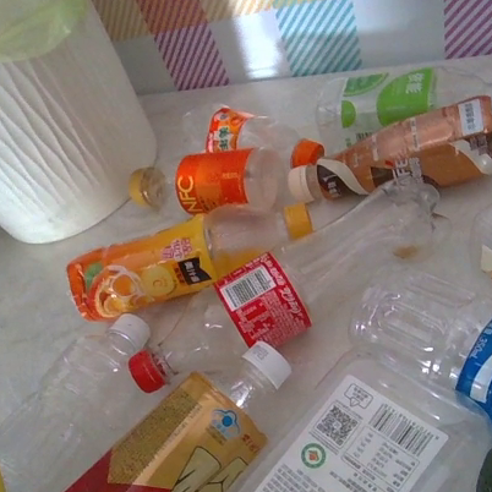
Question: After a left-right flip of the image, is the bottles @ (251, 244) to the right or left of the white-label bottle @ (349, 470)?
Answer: Right.

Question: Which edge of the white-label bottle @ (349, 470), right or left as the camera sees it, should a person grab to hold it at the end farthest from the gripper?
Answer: Right.

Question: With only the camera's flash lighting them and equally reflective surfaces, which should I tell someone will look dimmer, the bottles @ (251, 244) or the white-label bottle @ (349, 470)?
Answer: The bottles.

